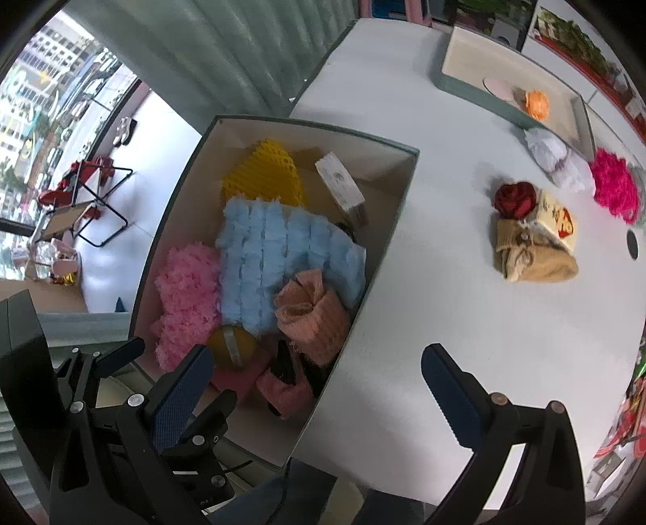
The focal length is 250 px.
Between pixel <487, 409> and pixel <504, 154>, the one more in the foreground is pixel <487, 409>.
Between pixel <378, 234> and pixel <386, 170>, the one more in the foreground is pixel <386, 170>.
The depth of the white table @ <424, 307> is 24 centimetres.
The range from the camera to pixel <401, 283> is 24 centimetres.
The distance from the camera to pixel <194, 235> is 25 centimetres.
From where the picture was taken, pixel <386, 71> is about 27 centimetres away.
